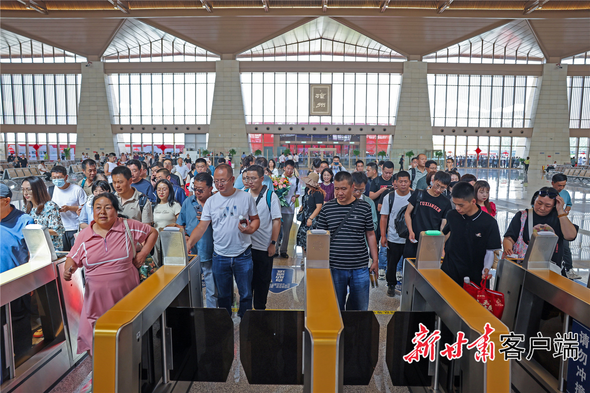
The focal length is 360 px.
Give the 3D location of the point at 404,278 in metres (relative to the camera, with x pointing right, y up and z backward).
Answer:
(1.06, -0.79, -3.47)

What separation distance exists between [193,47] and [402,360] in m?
36.0

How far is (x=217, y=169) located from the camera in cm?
363

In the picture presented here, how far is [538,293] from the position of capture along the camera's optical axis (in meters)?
3.02

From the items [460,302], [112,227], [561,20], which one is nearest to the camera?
[460,302]

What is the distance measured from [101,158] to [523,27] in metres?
36.0

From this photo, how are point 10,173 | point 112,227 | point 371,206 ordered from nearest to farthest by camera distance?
1. point 112,227
2. point 371,206
3. point 10,173

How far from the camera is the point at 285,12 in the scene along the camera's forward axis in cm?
2452

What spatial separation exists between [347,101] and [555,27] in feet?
55.2

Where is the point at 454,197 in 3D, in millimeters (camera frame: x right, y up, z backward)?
(1501, -9, -3381)

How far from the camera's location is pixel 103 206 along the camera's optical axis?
115 inches

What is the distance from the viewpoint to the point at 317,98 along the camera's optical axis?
111ft

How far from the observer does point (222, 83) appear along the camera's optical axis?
32000 mm

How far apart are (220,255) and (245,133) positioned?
3019cm

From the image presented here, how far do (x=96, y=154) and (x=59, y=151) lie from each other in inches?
482

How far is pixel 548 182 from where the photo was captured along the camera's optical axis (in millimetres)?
21328

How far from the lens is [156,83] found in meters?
34.6

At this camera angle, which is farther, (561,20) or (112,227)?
(561,20)

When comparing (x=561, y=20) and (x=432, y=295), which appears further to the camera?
(x=561, y=20)

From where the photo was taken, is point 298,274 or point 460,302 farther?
point 298,274

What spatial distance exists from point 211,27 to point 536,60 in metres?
30.3

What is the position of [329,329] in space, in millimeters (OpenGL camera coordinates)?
(196, -749, -2018)

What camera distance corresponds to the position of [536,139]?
33.5 metres
